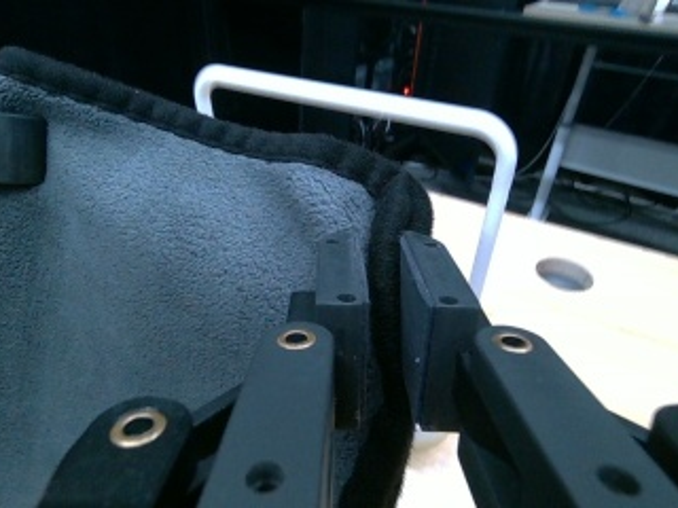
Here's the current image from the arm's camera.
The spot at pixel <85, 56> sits 121 centimeters from the camera.
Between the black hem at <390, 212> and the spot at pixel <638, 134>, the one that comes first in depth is the black hem at <390, 212>.
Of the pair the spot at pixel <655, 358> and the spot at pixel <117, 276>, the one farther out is the spot at pixel <655, 358>.
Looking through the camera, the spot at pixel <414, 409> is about 8 centimeters away.
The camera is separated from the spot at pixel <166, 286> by 13 centimeters.
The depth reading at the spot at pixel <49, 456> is 16 centimeters.
